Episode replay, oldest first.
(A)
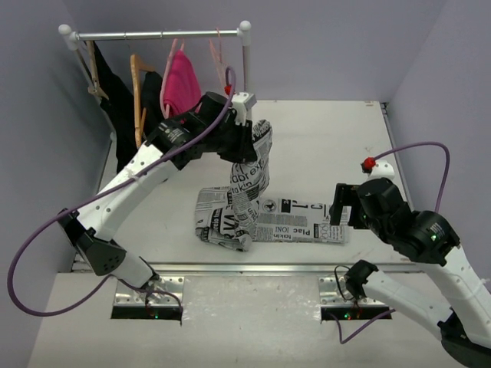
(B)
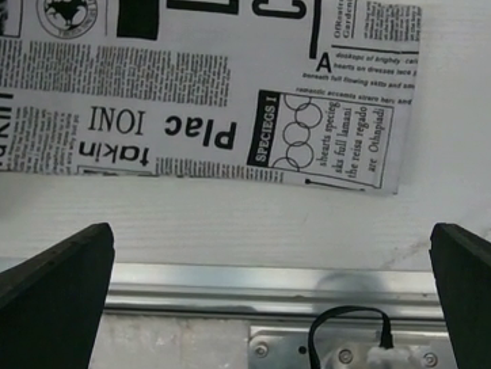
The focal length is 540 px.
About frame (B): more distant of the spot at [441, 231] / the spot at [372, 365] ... The spot at [372, 365]
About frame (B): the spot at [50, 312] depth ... 4.4 inches
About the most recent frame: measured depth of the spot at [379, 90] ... 14.6 inches
